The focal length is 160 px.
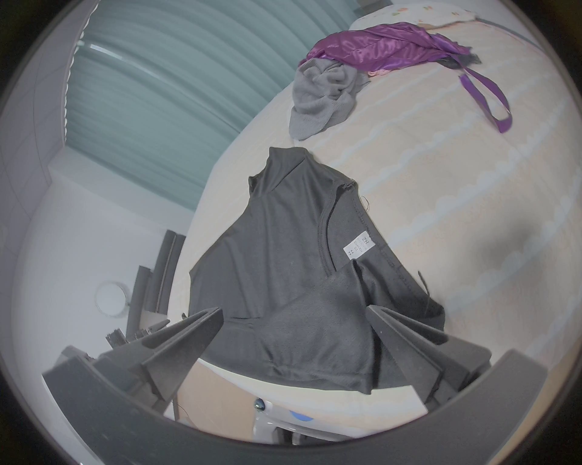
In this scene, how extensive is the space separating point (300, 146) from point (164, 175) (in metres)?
2.439

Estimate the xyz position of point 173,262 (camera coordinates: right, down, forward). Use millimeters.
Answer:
(-1677, 433, 1904)

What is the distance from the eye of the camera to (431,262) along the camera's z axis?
4.23 inches

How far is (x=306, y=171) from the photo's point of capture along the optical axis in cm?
26.6

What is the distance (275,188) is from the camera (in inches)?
12.77

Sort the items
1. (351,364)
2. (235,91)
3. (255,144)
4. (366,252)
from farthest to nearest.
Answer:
(235,91), (255,144), (366,252), (351,364)

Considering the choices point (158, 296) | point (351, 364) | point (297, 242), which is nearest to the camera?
point (351, 364)

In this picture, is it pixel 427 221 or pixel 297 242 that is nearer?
pixel 427 221

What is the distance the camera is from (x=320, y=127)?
0.286 m

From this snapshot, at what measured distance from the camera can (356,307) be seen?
5.04 inches

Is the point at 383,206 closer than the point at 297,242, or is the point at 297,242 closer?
the point at 383,206

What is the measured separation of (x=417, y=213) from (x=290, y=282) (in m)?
0.169

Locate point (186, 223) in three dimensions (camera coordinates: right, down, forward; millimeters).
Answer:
(-1762, -144, 2364)

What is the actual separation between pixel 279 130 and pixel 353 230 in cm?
44.5

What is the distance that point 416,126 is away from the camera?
151 millimetres

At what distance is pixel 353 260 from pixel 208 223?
2.087 feet

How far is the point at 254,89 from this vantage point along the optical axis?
1.092 m

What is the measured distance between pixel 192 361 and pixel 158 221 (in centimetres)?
275.5

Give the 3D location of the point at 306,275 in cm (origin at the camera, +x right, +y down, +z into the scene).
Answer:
(2.0, 5.3, 19.0)

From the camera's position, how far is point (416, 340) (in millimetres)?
46

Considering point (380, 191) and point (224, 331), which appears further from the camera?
point (224, 331)

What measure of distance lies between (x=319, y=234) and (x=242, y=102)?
1.645 metres

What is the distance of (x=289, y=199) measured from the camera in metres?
0.276
